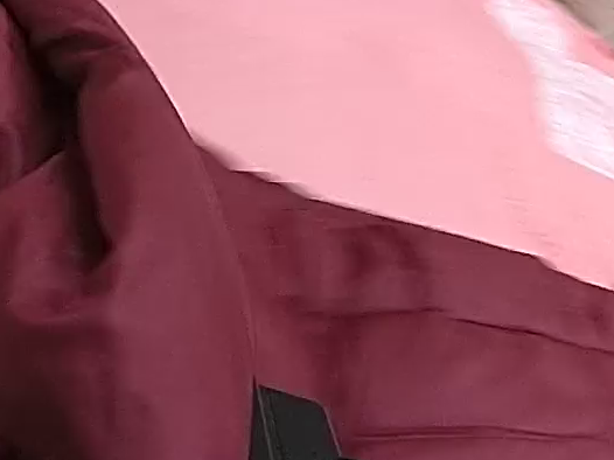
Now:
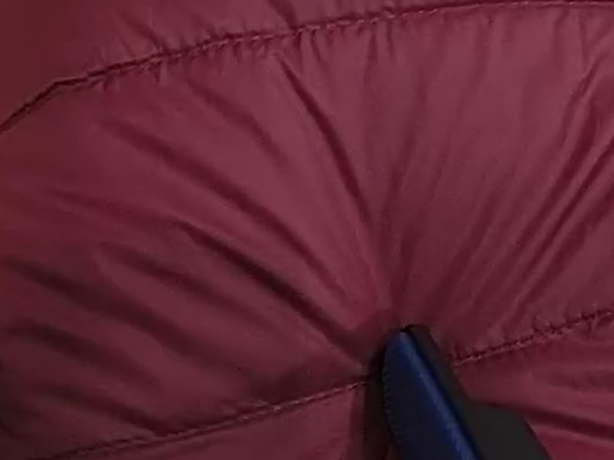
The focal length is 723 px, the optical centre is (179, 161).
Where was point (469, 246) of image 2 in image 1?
out of view
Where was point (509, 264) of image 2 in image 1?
out of view
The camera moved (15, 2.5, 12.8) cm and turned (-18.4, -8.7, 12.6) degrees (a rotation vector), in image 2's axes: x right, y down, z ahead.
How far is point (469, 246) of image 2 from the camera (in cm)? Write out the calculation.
Match in image 1: out of view, so can't triangulate
Depth by eye ≈ 11.3 cm
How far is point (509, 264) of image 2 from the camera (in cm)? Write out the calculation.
Match in image 1: out of view, so can't triangulate
Depth by eye ≈ 11.2 cm
